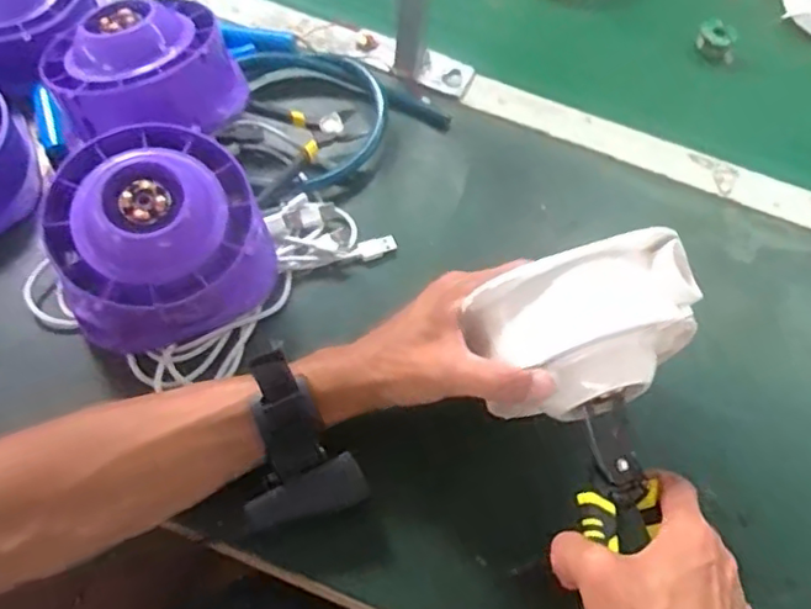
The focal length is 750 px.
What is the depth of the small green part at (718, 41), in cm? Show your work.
Edge pixels: (715, 18), (715, 62)
Physical span ~ 4.1 cm
Span in pixels = 62 - 18 = 44 px
Distance = focal length * physical span / span in pixels = 750 * 4.1 / 44 = 69.9 cm
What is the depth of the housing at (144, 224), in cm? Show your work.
Edge pixels: (114, 131), (195, 338)
Physical span ~ 14.8 cm
Span in pixels = sqrt((195 - 114)**2 + (338 - 131)**2) = 222 px
Distance = focal length * physical span / span in pixels = 750 * 14.8 / 222 = 50.0 cm
